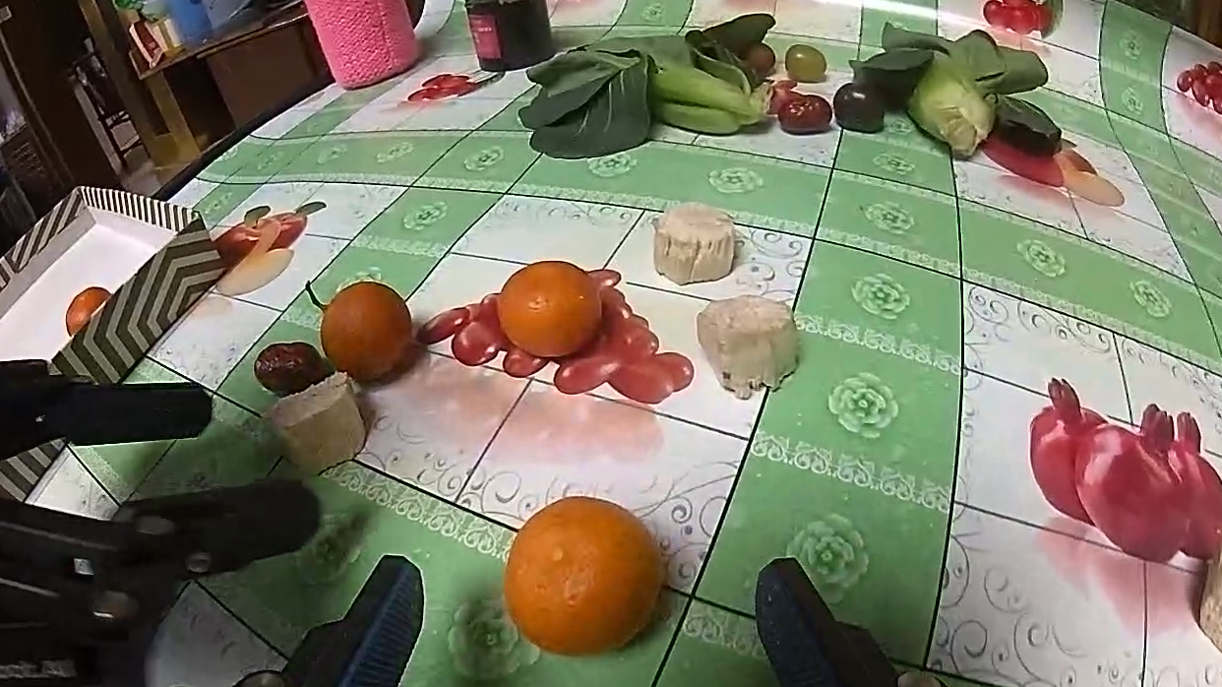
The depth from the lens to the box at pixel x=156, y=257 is 8.9 in.
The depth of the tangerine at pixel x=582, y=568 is 4.5 in.
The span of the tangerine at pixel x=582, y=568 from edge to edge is 1.3 in.
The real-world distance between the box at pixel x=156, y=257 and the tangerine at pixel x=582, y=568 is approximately 9.9 in.
